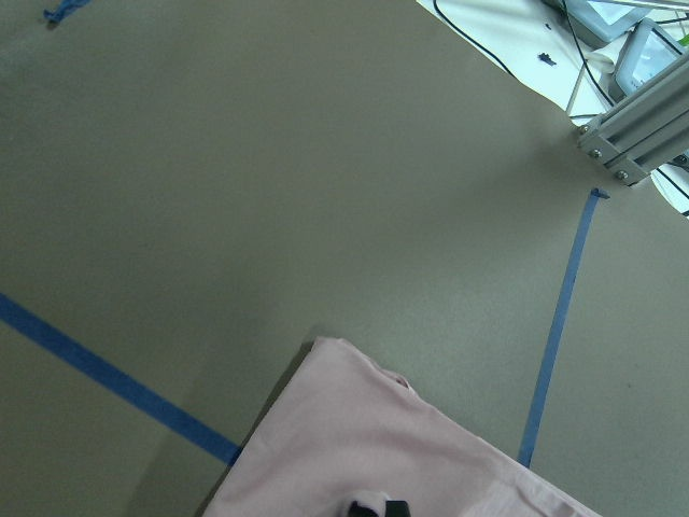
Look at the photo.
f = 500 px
Operator: What's the distance to the point at (503, 486) from the camera position?
A. 49 cm
B. 30 cm
C. 78 cm
Robot: B
Operator: Please tell me the depth of the point at (418, 486) as seen from the camera.
A. 28 cm
B. 43 cm
C. 64 cm
D. 19 cm
Robot: A
Operator: Estimate depth: the point at (355, 37).
A. 41 cm
B. 60 cm
Robot: A
Operator: What's the distance to the point at (466, 319) from the camera position?
A. 21 cm
B. 58 cm
C. 34 cm
Robot: C
Operator: what depth is the point at (377, 250) at
A. 98 cm
B. 34 cm
C. 58 cm
D. 167 cm
Robot: B
Operator: what is distance of the point at (409, 372) to the camera
A. 45 cm
B. 31 cm
C. 15 cm
D. 22 cm
Robot: B
Operator: Looking at this photo, what's the depth of the point at (314, 316)?
A. 52 cm
B. 30 cm
C. 89 cm
D. 153 cm
Robot: B
Operator: What's the 3D distance the point at (466, 319) to the point at (503, 486)?
A. 5 cm
B. 1 cm
C. 11 cm
D. 2 cm
Robot: C
